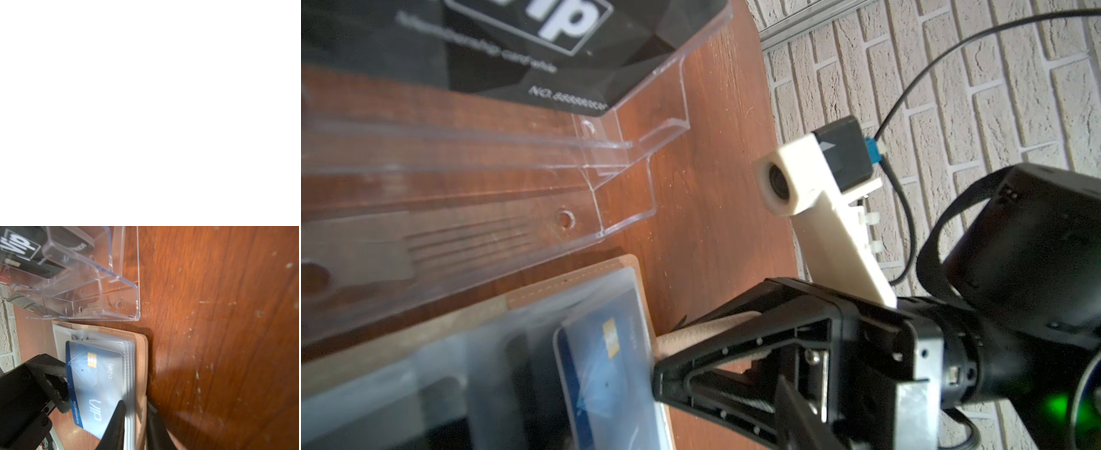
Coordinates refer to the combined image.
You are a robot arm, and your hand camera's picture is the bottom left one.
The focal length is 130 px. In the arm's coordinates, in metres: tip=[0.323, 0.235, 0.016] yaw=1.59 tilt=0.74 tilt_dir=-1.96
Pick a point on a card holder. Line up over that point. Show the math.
Card holder: at (141, 361)
Where the gripper would land: (134, 406)
Offset right in the image: about 0.003 m
Offset up in the image: about 0.033 m
Image right, in the arm's axes = (cos(yaw), sin(yaw)) = (cos(1.59), sin(1.59)) = (-0.019, 1.000)
Image up, in the arm's axes = (-sin(yaw), cos(yaw)) = (-1.000, -0.019)
Move = offset right * image right + offset up * image up = 0.003 * (-0.019, 1.000) + 0.033 * (-1.000, -0.019) = (-0.033, 0.002) m
New position = tip + move = (0.323, 0.235) + (-0.033, 0.002) = (0.290, 0.237) m
Length of the move = sqrt((-0.033)^2 + 0.002^2) = 0.033 m
Lined up before moving (within 0.02 m)? 0.033 >= 0.02, so no
